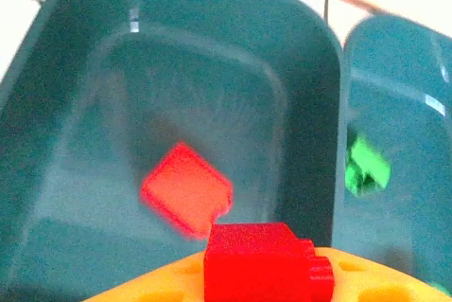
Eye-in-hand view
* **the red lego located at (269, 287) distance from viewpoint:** 6 centimeters
